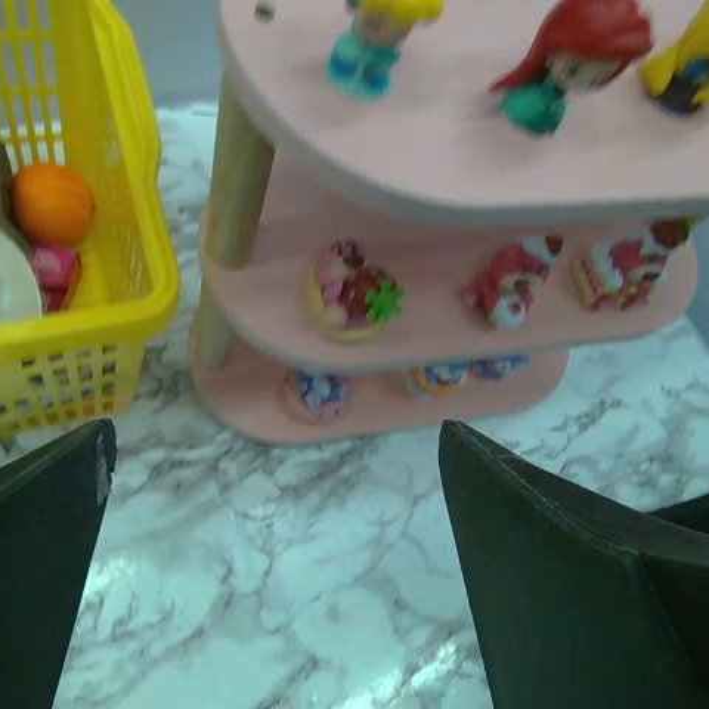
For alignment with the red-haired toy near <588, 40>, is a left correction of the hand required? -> No.
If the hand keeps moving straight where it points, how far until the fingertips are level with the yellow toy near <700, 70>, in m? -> Around 0.163 meters forward.
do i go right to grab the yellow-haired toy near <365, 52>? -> Yes.
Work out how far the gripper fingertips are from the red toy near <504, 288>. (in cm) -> The red toy near <504, 288> is 26.3 centimeters away.
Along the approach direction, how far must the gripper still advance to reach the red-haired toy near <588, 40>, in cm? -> Roughly 12.5 centimeters ahead of the tips.
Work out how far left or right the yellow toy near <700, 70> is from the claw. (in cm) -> It comes to 17.2 centimeters to the right.
